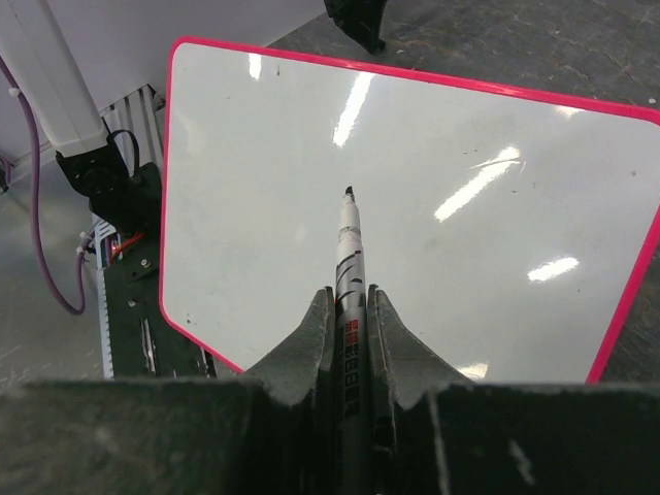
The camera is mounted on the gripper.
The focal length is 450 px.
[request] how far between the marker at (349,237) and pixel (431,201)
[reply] Around 14.2 cm.
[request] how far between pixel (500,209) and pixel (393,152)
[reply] Around 8.1 cm.
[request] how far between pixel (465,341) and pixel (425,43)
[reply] Around 48.1 cm.
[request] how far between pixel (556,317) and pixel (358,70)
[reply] Around 20.5 cm.
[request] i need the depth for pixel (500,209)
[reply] Around 26.1 cm.
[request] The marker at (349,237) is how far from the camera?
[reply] Around 16.1 cm.
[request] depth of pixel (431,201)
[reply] Around 28.7 cm.
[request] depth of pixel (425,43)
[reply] Around 61.8 cm.
